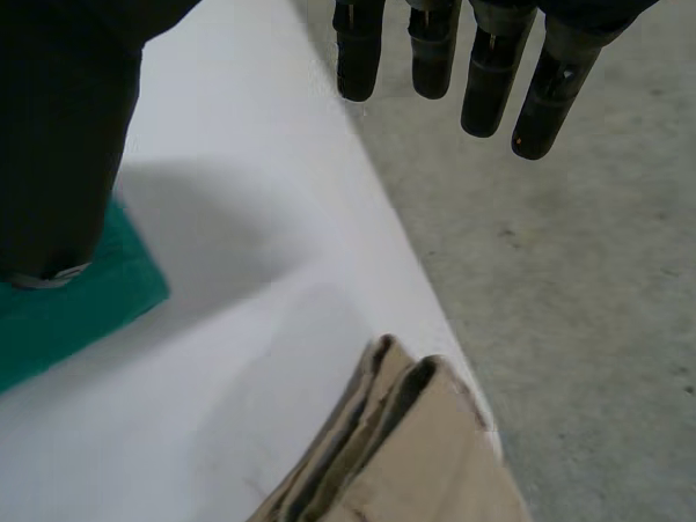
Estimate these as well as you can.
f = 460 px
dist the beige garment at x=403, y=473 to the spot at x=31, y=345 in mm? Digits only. 151
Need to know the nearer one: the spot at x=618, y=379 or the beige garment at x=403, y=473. beige garment at x=403, y=473
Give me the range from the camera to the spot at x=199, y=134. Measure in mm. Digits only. 271
